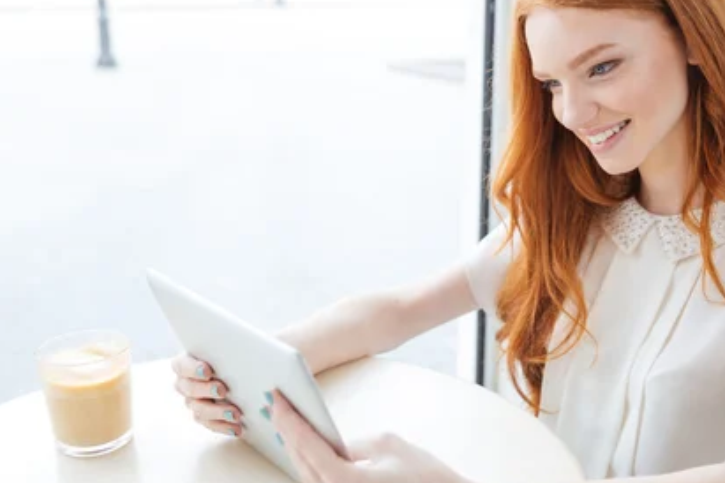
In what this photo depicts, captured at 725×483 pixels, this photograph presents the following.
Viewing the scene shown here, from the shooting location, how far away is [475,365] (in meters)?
2.19

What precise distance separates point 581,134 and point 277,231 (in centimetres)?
299

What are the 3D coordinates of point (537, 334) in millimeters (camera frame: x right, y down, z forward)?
(232, 123, 1181)

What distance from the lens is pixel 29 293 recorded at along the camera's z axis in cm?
318

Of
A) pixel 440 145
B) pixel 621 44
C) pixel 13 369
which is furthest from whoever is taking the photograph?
pixel 440 145

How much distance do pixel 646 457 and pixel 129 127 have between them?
15.8 feet

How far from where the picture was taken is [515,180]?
3.77 ft

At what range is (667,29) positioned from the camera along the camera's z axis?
3.08 ft

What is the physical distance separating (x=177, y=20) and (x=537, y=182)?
820cm

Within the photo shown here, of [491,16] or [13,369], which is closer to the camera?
[491,16]

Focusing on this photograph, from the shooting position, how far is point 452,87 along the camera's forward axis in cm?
694

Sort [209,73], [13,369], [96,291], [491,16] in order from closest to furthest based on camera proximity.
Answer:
1. [491,16]
2. [13,369]
3. [96,291]
4. [209,73]

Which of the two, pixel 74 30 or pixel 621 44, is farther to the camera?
pixel 74 30

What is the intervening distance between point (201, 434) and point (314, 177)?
376cm

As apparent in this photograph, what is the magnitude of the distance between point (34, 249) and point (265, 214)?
3.40 ft

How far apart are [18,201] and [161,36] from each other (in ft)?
14.5

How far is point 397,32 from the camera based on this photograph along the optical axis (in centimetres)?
874

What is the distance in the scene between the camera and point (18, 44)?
24.9 ft

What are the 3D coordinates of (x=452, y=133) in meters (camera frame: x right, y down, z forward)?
(0.56, -0.68, 5.55)

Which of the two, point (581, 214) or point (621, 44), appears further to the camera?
point (581, 214)

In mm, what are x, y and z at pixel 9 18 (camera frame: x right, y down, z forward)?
(-3200, -2028, 8253)

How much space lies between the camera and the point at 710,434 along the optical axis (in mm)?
1010

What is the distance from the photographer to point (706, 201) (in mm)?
997
